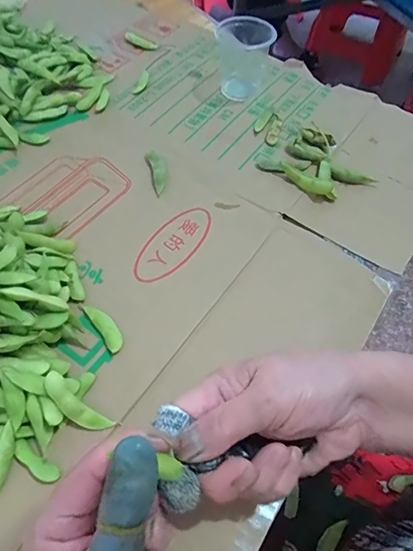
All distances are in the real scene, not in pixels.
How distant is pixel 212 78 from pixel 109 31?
6.44 inches

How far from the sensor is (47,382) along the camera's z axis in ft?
0.922

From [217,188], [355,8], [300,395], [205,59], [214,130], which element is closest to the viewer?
[300,395]

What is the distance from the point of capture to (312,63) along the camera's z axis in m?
1.627

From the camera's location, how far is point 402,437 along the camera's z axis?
0.838 ft

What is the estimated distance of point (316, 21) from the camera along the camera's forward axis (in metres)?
1.829

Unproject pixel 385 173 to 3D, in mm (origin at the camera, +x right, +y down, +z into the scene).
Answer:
(186, -106, 440)

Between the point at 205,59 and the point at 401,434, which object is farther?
the point at 205,59

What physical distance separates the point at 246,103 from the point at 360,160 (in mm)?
144

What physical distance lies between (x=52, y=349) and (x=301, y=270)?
217 millimetres

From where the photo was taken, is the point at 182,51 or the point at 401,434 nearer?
the point at 401,434

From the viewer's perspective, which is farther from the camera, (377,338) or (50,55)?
(377,338)

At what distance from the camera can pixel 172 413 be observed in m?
0.235

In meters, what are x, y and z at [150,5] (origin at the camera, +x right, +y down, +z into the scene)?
(-0.078, -0.378, 0.595)

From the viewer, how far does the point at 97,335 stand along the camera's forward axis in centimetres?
33.0

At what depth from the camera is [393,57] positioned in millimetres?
1599

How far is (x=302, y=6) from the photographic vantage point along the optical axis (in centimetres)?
182.2

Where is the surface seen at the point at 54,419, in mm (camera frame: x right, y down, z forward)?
(-99, 94, 277)

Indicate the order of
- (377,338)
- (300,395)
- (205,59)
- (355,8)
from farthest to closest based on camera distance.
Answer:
(355,8) > (377,338) > (205,59) > (300,395)

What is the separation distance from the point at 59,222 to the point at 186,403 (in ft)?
0.738

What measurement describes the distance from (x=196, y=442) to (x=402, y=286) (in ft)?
3.780

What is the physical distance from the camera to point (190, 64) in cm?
52.2

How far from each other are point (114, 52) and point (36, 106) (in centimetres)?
13.9
